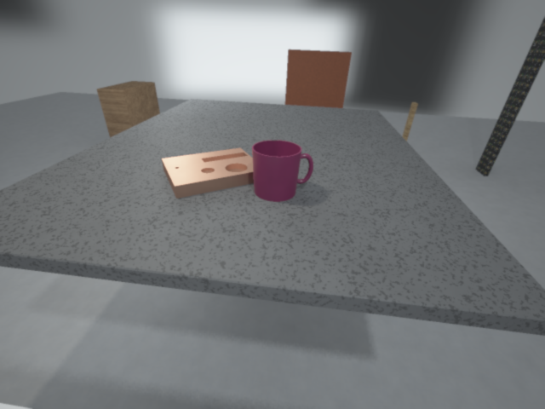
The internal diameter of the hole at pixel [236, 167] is 1.9 inches.
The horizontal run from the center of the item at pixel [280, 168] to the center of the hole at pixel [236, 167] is 4.0 inches.
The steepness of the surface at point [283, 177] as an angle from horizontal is 87 degrees.
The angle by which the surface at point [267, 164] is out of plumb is 2 degrees.
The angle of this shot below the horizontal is 31 degrees.
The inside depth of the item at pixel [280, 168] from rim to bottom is 3.6 inches.
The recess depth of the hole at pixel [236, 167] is 0.5 inches.
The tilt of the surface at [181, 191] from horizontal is 90 degrees.
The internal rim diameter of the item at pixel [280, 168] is 3.6 inches.
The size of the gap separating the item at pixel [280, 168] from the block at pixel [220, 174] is 0.3 inches.
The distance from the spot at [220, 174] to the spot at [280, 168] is 5.7 inches.
